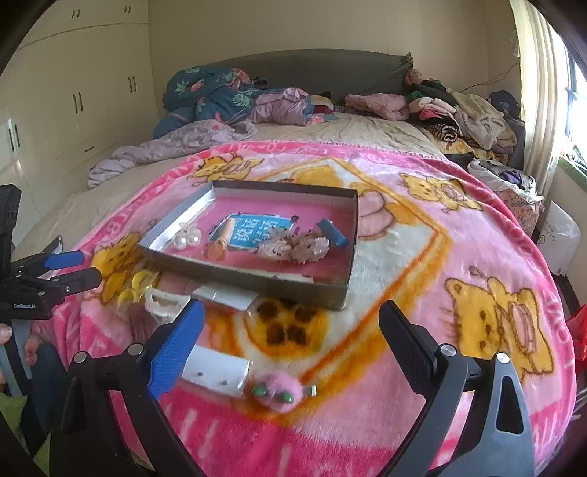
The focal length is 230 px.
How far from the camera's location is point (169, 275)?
11.32 inches

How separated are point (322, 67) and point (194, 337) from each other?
2.154m

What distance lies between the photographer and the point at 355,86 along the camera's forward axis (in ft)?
5.064

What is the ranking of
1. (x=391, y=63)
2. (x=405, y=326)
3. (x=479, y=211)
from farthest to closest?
(x=391, y=63), (x=479, y=211), (x=405, y=326)

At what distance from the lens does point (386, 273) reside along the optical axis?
271 millimetres

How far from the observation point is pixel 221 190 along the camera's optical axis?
45.8 cm

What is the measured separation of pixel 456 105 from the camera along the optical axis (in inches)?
44.18

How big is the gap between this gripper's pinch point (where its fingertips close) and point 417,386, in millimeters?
84

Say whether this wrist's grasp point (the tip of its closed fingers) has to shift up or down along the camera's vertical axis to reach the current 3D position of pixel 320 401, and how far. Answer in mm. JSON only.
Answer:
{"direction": "down", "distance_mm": 108}

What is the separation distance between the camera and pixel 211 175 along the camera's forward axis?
1.871ft

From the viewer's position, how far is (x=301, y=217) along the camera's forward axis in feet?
1.256

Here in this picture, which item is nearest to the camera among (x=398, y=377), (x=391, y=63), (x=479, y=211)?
(x=398, y=377)

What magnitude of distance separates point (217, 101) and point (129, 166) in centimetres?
64.3

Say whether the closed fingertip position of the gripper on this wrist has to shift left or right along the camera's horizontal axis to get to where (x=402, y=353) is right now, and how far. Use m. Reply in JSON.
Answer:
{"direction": "right", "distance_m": 0.046}

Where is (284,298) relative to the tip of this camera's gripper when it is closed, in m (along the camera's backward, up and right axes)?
(-0.120, -0.028, -0.009)

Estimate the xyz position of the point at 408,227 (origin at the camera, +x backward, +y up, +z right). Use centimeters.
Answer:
(-34.6, 2.3, 19.9)

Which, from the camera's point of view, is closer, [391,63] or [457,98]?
[457,98]

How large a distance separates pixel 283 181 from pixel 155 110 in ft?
9.496

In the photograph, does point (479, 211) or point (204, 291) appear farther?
point (479, 211)

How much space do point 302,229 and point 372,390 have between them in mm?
252

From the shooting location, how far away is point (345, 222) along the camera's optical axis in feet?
1.206

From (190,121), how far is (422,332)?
1.444m

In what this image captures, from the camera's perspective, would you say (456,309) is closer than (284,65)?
Yes

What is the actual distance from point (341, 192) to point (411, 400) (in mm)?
339

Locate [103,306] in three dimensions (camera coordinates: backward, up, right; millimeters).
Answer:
(-240, -99, -284)

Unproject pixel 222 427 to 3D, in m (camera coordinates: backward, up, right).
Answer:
(-0.147, -0.172, -0.063)

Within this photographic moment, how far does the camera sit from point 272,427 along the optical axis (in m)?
0.148
